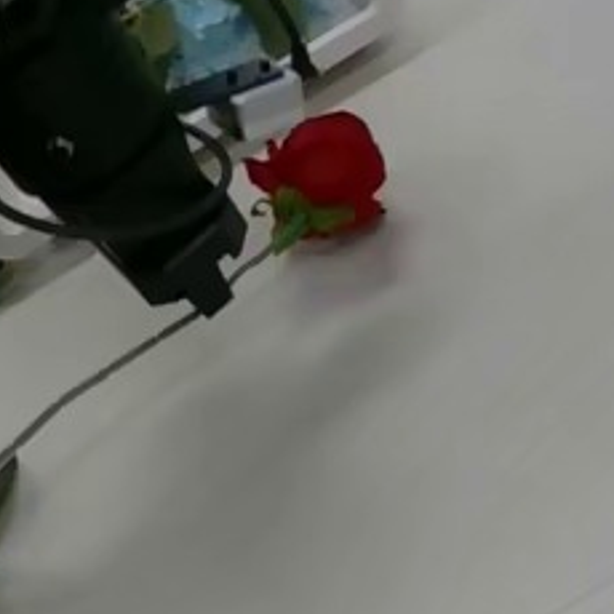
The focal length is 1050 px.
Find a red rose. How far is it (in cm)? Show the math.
Location: (321, 177)
Edges: (271, 198), (381, 157)
Span in the image = √((381 − 271)² + (198 − 157)²) = 117 px
True span ≈ 7.2 cm
Distance from the camera = focal length × true span / span in the image = 1050 × 7.2 / 117 = 64.6 cm
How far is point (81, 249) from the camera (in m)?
0.802
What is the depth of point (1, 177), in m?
0.859
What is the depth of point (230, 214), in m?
0.524
